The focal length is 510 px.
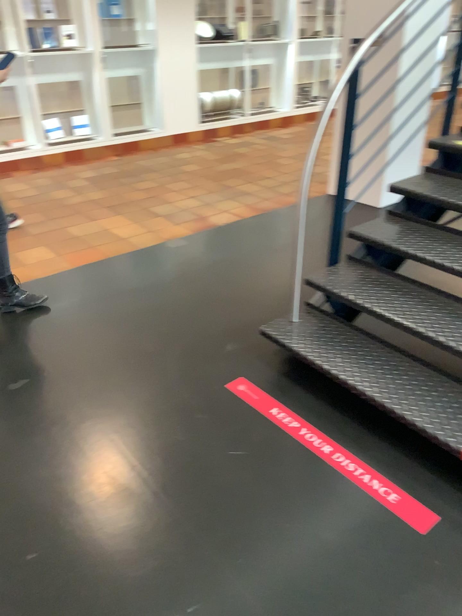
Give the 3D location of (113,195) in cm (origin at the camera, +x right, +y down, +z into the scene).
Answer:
(-109, -99, 476)

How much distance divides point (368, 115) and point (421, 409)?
2942mm

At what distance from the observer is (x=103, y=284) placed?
3.22 m

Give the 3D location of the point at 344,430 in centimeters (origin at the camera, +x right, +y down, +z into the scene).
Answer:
(46, 52, 204)

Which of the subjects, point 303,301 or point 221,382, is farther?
point 303,301

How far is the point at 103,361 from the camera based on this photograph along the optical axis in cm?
249

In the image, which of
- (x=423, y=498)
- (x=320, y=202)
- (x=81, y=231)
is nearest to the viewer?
(x=423, y=498)

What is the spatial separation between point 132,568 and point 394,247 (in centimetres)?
173

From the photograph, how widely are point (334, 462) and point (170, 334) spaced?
114 cm

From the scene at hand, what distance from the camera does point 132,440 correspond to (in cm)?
201

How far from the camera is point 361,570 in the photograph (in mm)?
1527

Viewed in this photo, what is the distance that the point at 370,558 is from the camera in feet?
5.12

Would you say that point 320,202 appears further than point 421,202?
Yes

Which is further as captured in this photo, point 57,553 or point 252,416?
point 252,416

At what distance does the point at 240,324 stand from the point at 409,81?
98.9 inches

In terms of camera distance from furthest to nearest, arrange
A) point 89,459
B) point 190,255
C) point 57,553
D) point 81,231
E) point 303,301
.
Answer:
point 81,231 > point 190,255 > point 303,301 > point 89,459 > point 57,553

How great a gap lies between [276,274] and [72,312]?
4.29 feet

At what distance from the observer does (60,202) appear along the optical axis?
4578 mm

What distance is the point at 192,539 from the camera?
1622mm

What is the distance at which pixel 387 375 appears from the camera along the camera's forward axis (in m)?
2.07

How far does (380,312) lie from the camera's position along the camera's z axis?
7.31 ft

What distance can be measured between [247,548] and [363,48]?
6.22ft

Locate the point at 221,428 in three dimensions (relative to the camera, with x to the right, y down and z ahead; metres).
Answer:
(-0.04, 0.52, 2.07)
